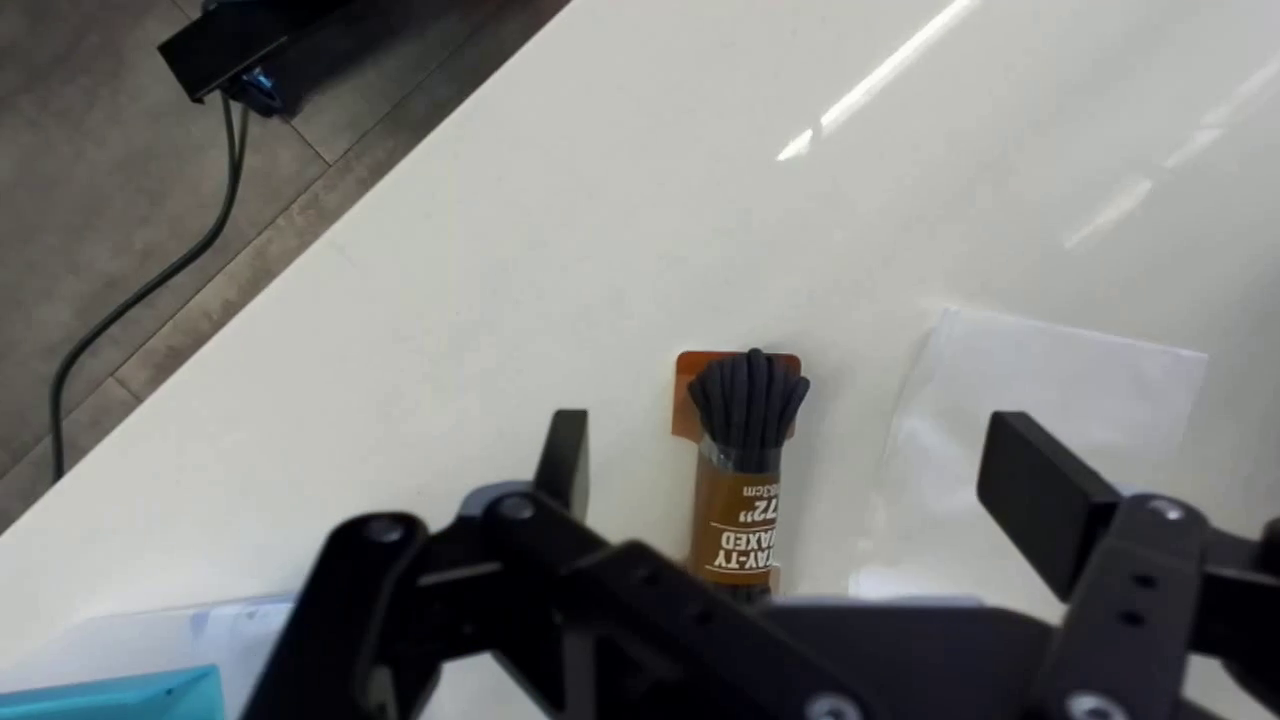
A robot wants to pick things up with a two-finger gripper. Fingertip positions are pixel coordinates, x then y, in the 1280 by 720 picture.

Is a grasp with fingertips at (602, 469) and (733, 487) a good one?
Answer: No

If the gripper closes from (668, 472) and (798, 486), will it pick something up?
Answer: Yes

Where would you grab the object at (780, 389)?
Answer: [[669, 451], [803, 469]]

